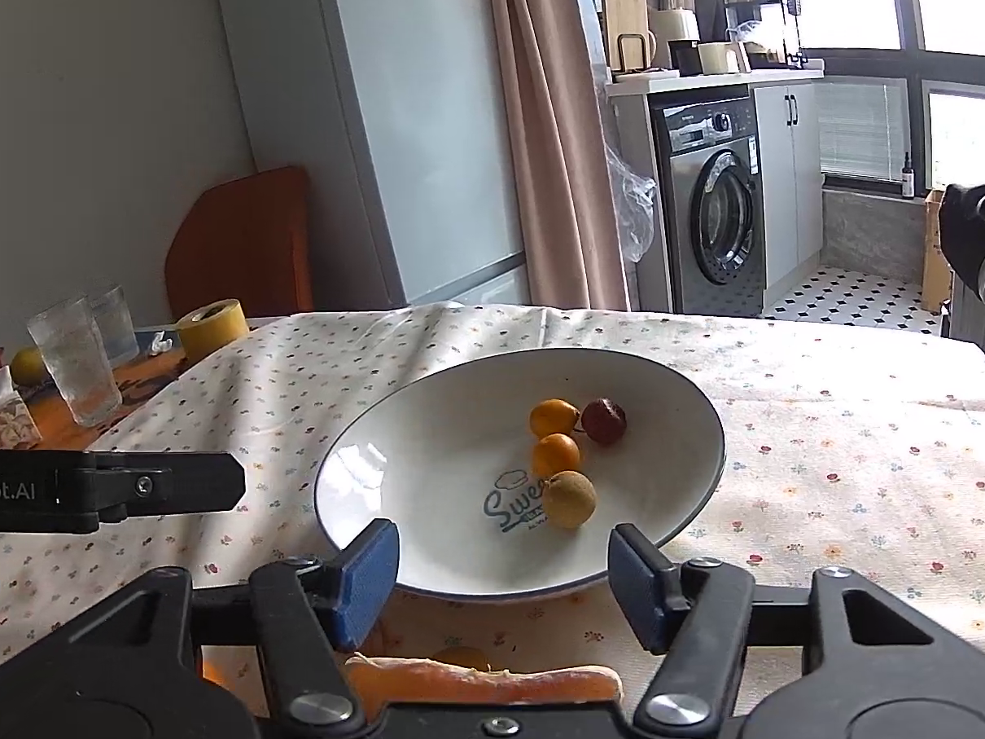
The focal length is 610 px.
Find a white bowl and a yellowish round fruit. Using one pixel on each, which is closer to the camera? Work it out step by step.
White bowl: at (435, 459), depth ≈ 35.4 cm
Yellowish round fruit: at (571, 495), depth ≈ 28.4 cm
Comparison: 28.4 < 35.4
Answer: yellowish round fruit
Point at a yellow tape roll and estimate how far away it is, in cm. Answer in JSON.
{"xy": [213, 326], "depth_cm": 59.9}
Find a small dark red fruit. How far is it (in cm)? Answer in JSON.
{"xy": [602, 418], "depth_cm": 33.0}
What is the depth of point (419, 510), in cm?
31.9
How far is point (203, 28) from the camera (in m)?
1.160
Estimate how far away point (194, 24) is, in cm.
114.3
